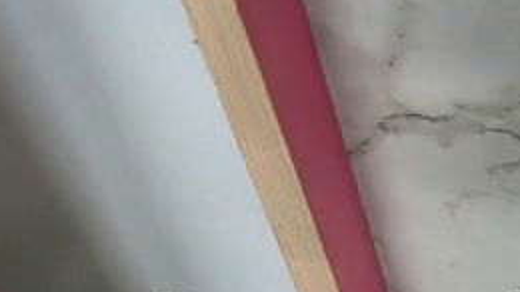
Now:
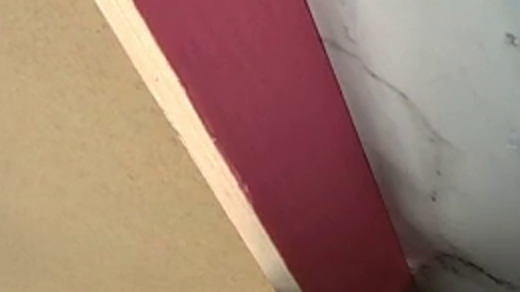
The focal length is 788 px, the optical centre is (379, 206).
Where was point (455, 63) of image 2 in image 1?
out of view
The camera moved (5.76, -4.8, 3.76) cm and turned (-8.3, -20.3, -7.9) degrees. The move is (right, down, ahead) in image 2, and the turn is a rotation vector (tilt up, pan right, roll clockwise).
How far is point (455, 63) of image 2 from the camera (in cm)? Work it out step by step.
In image 1: out of view, so can't triangulate
Estimated depth ≈ 8.3 cm
